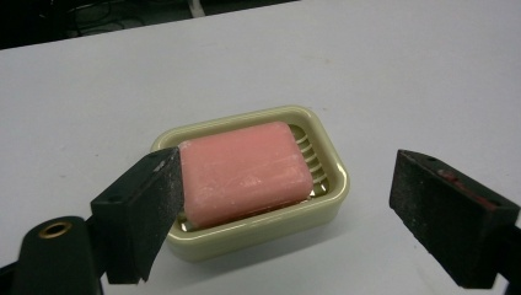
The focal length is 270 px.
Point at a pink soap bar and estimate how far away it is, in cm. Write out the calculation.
Position in the image: (245, 170)
Edge pixels: (232, 130), (253, 214)
Span in the image = √((253 − 232)² + (214 − 130)²) = 87 px
Physical span ≈ 5.4 cm
Distance from the camera = focal length × physical span / span in the image = 270 × 5.4 / 87 = 16.8 cm
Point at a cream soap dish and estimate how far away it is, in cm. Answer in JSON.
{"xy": [322, 197], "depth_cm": 16.6}
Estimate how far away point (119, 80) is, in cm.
25.9
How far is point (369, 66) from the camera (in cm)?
28.7
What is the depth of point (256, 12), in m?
0.336
